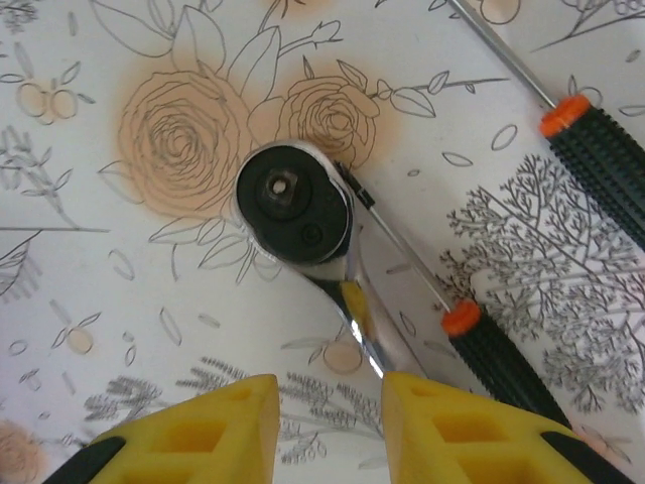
### How far does the camera sit from the surface at (x=102, y=149)? I need it in mm. Answer in JSON.
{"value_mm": 115}

### How far does the camera sit from the surface at (x=370, y=95)? I need it in mm. Answer in JSON.
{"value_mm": 100}

### How far does the camera sit from the surface at (x=77, y=417)? I need it in mm. Answer in JSON.
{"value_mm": 141}

### How far does the camera sit from the surface at (x=263, y=185)? I need it in mm. Answer in JSON.
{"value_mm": 92}

### How far does the camera sit from the surface at (x=315, y=383)? I need it in mm. Answer in JSON.
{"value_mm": 122}

### How far does the camera sit from the surface at (x=331, y=310)? I need it in mm. Answer in JSON.
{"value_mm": 116}

